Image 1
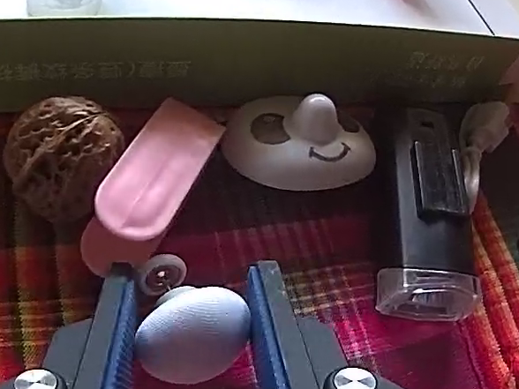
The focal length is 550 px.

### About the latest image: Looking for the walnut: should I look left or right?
Left.

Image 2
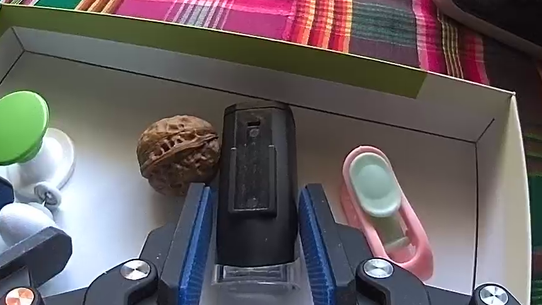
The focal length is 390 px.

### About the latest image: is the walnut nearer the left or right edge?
Left.

